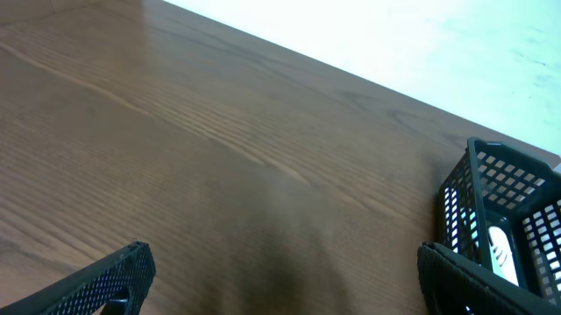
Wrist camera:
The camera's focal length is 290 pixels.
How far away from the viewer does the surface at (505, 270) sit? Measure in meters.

approximately 0.314 meters

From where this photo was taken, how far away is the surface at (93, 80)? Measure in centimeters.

approximately 38.5 centimeters

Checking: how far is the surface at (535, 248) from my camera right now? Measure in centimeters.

approximately 32.7 centimeters

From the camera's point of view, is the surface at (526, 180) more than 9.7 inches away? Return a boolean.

true

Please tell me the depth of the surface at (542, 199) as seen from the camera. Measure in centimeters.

approximately 34.2 centimeters

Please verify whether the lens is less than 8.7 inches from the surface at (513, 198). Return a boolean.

false

